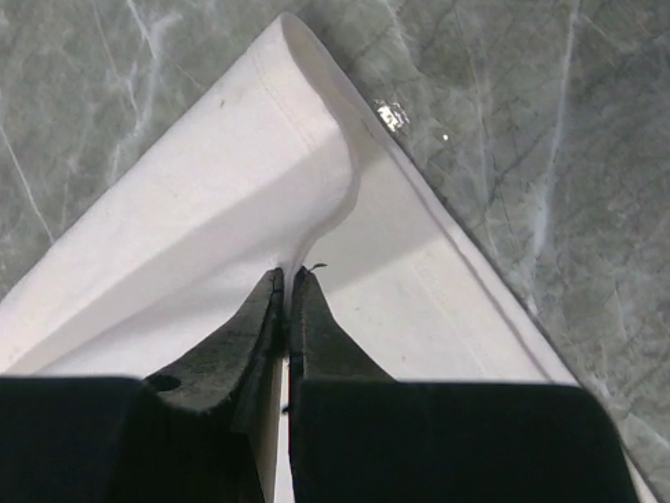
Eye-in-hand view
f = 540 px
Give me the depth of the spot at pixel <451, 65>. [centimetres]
approx. 18.8 centimeters
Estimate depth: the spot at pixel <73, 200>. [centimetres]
approx. 28.2 centimeters
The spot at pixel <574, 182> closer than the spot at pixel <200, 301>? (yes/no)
yes
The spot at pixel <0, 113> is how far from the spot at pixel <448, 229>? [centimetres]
approx. 24.5 centimeters
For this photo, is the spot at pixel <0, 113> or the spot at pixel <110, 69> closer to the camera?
the spot at pixel <110, 69>
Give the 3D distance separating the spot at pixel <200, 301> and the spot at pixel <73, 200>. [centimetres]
approx. 9.2 centimeters
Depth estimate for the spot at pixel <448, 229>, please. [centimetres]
approx. 21.0 centimeters
